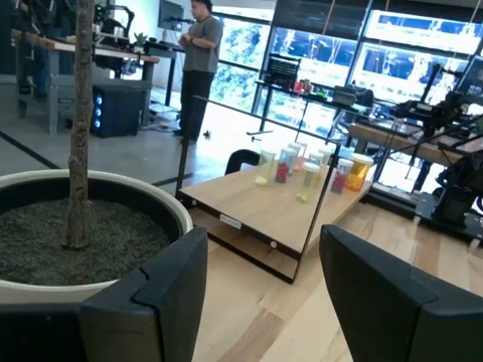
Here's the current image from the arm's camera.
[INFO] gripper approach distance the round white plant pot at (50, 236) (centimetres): 7.0
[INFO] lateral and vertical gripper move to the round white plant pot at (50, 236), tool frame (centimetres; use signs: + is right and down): (-11.7, 3.8)
